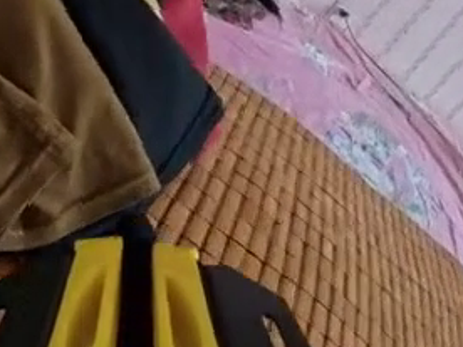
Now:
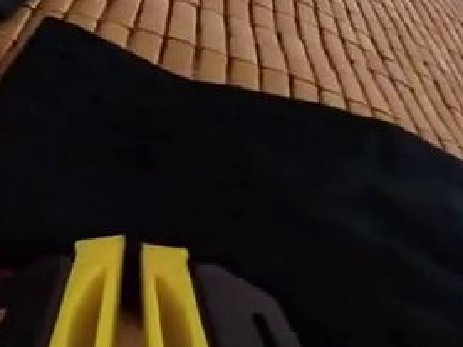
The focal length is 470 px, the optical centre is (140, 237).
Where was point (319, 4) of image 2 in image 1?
[335, 302]
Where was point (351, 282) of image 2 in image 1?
out of view
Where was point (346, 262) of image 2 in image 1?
out of view
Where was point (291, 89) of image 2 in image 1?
out of view
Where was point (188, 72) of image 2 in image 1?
out of view
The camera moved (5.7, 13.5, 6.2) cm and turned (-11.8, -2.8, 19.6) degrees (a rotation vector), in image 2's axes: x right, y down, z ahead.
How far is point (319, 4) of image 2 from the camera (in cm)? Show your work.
In image 1: (335, 302)
Lens distortion: too large to triangulate
Depth by eye ≈ 44.6 cm
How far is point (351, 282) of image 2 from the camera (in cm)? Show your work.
In image 1: out of view, so can't triangulate
Depth by eye ≈ 22.6 cm
